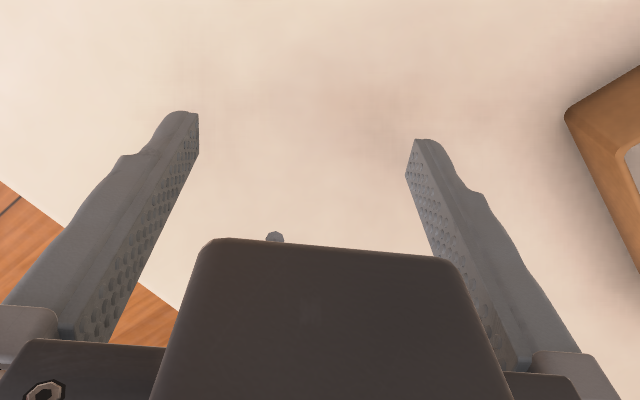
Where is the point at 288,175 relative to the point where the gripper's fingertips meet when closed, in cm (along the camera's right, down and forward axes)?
(-1.0, 0.9, 4.2)

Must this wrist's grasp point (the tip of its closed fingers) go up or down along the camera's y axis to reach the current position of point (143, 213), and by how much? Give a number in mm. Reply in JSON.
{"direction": "down", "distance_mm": 24}

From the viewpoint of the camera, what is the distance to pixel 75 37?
0.174m

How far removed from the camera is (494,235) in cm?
11.5

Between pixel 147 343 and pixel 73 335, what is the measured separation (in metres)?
1.601

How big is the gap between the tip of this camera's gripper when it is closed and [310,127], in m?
0.031

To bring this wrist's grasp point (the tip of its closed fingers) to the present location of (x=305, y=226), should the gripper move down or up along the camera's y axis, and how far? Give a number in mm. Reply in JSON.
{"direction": "down", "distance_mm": 35}

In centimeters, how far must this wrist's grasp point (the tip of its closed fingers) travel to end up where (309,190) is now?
4.9

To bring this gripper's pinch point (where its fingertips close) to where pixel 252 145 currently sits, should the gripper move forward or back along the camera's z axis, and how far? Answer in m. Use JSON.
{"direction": "forward", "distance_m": 0.033}

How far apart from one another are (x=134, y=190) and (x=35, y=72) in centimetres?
11.2

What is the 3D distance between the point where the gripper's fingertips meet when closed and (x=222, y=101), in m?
0.048

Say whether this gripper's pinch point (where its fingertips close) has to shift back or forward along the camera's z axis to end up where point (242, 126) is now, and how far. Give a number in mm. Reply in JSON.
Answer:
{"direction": "forward", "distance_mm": 28}

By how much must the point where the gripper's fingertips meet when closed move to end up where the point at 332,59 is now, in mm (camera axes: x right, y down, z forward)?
(10, -37, 12)

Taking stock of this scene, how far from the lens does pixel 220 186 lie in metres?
0.212

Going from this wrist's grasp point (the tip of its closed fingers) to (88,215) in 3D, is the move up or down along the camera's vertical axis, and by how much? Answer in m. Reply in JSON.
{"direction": "down", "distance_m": 0.025}

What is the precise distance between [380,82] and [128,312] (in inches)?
57.33

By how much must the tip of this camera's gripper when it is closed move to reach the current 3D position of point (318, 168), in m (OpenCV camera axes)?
(0.005, 0.006, 0.040)

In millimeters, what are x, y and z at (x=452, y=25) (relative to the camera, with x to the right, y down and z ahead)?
(53, -70, 173)

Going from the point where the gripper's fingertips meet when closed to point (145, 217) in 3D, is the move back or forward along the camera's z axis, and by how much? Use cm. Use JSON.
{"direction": "back", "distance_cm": 6.0}

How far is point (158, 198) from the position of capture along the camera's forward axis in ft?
0.387
